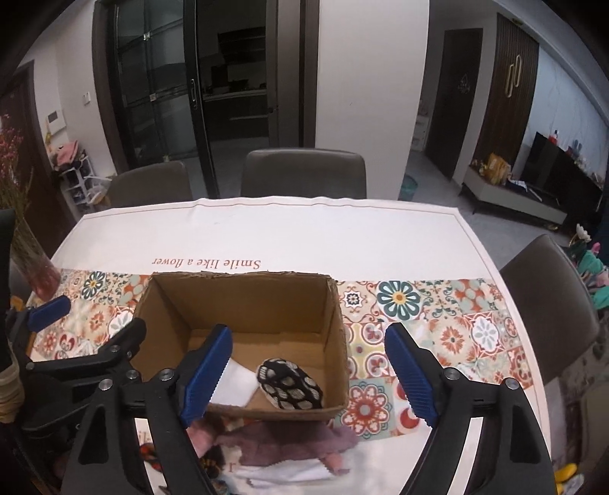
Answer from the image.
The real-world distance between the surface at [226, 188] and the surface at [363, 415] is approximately 87.0 inches.
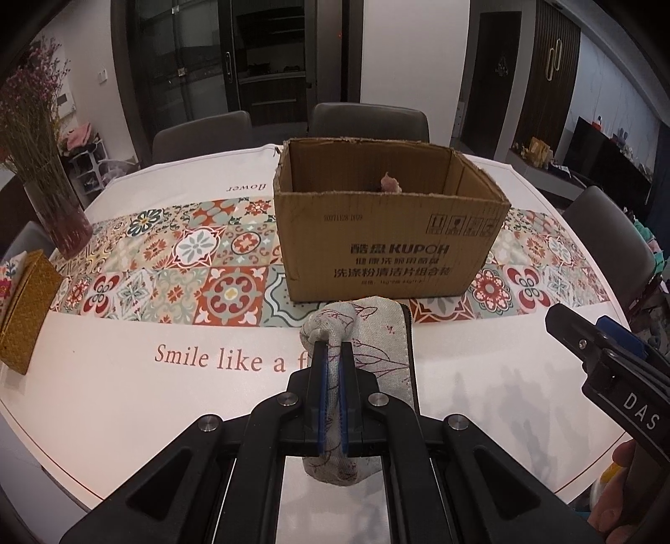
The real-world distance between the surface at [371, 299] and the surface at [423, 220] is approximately 4.5 inches.
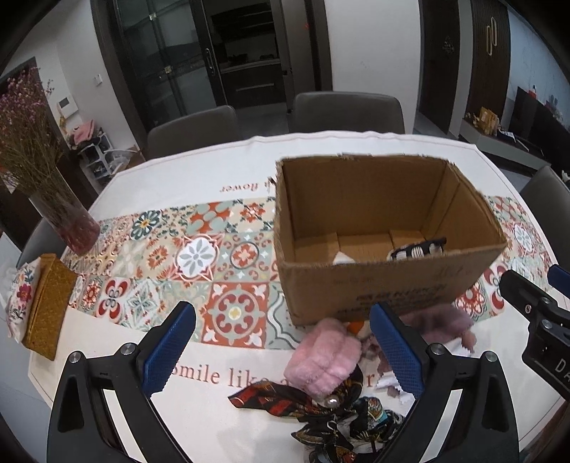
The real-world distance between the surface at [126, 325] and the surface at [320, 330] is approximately 13.1 inches.
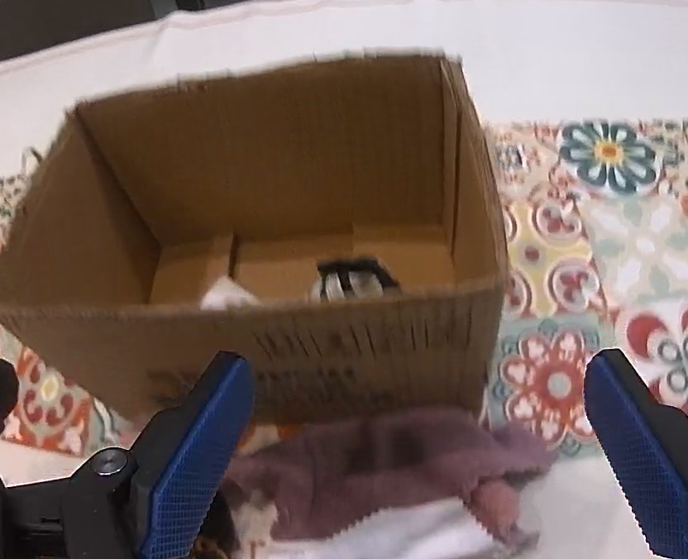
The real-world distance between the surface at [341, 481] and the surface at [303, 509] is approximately 1.1 inches.
